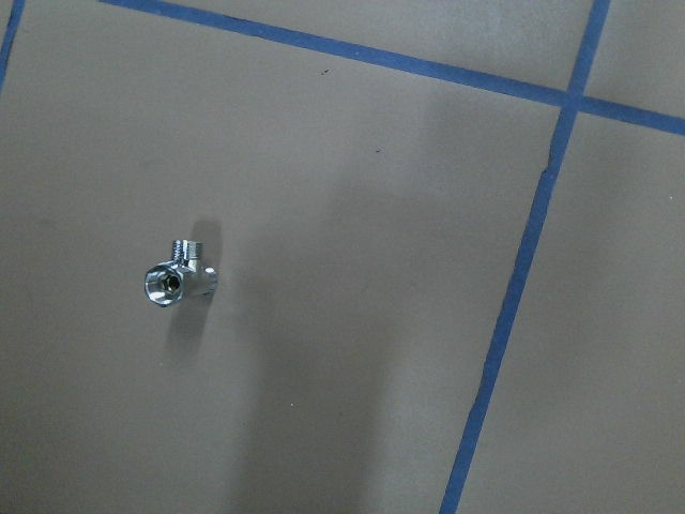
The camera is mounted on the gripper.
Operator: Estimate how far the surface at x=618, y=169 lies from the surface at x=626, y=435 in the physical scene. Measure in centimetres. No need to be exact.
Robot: About 16 centimeters.
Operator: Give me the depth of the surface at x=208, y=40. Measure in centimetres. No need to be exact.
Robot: About 34 centimeters.
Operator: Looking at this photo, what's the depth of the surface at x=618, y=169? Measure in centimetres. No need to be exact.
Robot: About 31 centimeters.
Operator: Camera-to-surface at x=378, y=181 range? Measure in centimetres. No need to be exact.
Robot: About 33 centimeters.
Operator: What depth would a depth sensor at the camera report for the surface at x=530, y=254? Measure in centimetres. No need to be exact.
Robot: About 31 centimeters.
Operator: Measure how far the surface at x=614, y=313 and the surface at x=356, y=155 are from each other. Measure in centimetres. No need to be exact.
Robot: About 19 centimeters.
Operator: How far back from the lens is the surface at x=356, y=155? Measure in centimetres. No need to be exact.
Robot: About 33 centimeters.
